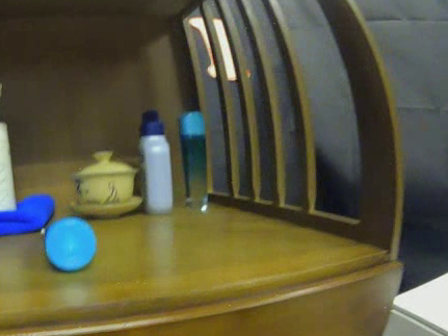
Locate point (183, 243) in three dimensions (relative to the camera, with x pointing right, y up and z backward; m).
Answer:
(-0.030, -0.066, -0.254)

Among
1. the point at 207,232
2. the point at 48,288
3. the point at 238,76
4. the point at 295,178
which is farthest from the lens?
the point at 238,76

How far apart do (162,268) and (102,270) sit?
0.119 ft

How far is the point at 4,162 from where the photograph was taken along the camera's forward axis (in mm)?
322

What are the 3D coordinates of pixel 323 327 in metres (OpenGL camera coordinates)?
(0.074, -0.104, -0.190)

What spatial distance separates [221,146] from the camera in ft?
1.63

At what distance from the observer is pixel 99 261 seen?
7.89 inches

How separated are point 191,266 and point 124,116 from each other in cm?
35.5

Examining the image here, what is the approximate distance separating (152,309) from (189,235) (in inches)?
5.51

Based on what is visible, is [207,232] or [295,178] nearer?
[207,232]

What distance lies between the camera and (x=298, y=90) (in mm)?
324

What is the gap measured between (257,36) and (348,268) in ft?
0.93

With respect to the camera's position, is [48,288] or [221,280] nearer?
[48,288]

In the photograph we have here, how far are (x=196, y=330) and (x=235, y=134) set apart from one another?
0.33 meters

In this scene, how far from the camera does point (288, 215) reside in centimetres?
34.9

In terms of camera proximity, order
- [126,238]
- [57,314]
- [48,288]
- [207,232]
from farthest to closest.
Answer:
[207,232] > [126,238] > [48,288] > [57,314]

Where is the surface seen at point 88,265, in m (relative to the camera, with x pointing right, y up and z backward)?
(-0.082, -0.069, -0.188)

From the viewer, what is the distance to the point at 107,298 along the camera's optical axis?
0.14 m

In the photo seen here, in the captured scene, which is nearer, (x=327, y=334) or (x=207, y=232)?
(x=327, y=334)

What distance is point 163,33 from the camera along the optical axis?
533mm

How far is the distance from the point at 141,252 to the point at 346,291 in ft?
0.48

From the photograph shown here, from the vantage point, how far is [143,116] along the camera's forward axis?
40.1 centimetres

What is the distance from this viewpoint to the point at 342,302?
200mm
